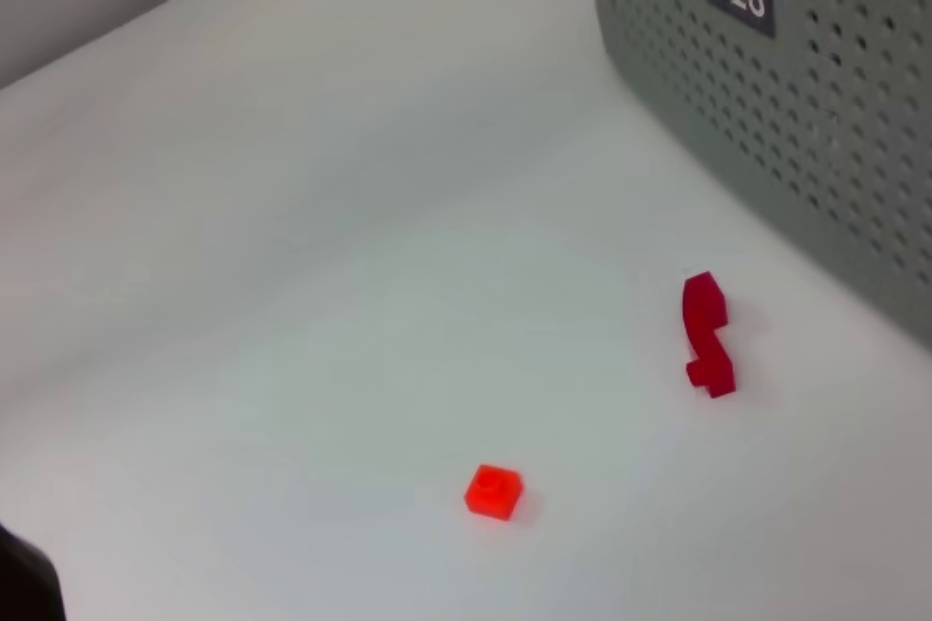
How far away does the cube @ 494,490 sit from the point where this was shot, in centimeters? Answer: about 35.8 cm
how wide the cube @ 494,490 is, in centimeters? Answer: about 1.8 cm
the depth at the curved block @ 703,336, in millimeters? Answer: about 367 mm
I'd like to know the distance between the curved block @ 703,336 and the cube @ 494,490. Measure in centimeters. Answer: about 9.5 cm
